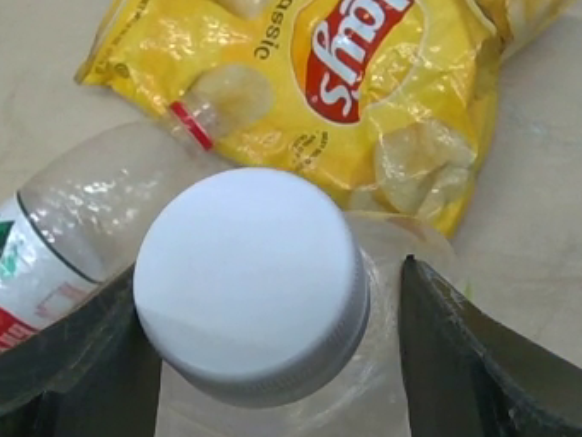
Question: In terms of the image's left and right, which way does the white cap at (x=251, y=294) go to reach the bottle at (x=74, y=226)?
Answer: left

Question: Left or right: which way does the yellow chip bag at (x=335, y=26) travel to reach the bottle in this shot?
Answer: left

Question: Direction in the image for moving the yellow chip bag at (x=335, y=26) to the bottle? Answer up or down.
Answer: down

